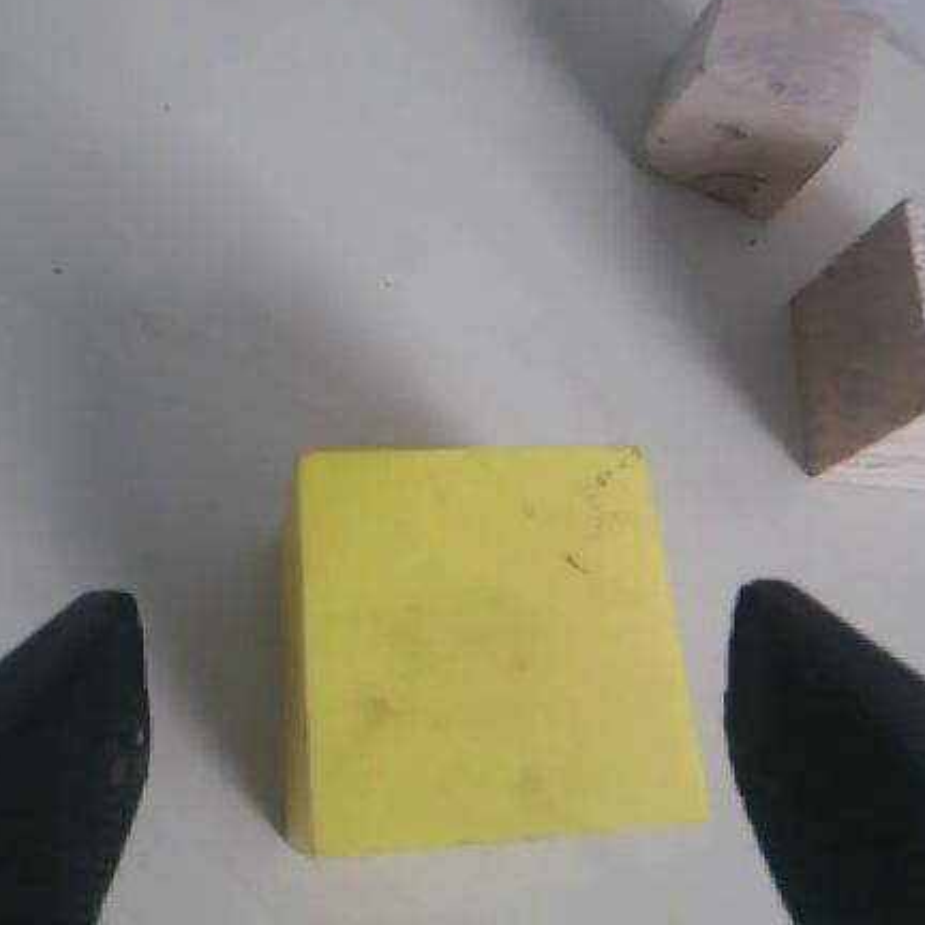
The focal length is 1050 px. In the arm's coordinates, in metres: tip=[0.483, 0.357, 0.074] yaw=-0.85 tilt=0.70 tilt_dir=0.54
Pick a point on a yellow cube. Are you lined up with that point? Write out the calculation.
Yellow cube: at (487, 690)
Going straight down, the gripper lands at: (390, 681)
Gap right in the image ≈ 0.015 m
Gap up in the image ≈ -0.001 m
Image right, in the arm's axes = (cos(yaw), sin(yaw)) = (cos(-0.85), sin(-0.85)) = (0.660, -0.751)
Image up, in the arm's axes = (-sin(yaw), cos(yaw)) = (0.751, 0.660)
Move = gap right × image right + gap up × image up = 0.015 × (0.660, -0.751) + (-0.001) × (0.751, 0.660) = (0.009, -0.012) m
New position = tip + move = (0.483, 0.357) + (0.009, -0.012) = (0.492, 0.345) m
Length of the move = √(0.009² + (-0.012)²) = 0.015 m
Lined up (within 0.02 m)? 0.015 < 0.02, so yes
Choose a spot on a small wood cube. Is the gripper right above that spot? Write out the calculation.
Small wood cube: at (759, 99)
Going straight down, the gripper lands at: (390, 681)
Gap right in the image ≈ 0.089 m
Gap up in the image ≈ 0.133 m
Image right, in the arm's axes = (cos(yaw), sin(yaw)) = (cos(-0.85), sin(-0.85)) = (0.660, -0.751)
Image up, in the arm's axes = (-sin(yaw), cos(yaw)) = (0.751, 0.660)
Move = gap right × image right + gap up × image up = 0.089 × (0.660, -0.751) + 0.133 × (0.751, 0.660) = (0.159, 0.021) m
New position = tip + move = (0.483, 0.357) + (0.159, 0.021) = (0.642, 0.378) m
Length of the move = √(0.159² + 0.021²) = 0.160 m
Lined up (within 0.02 m)? 0.160 ≥ 0.02, so no
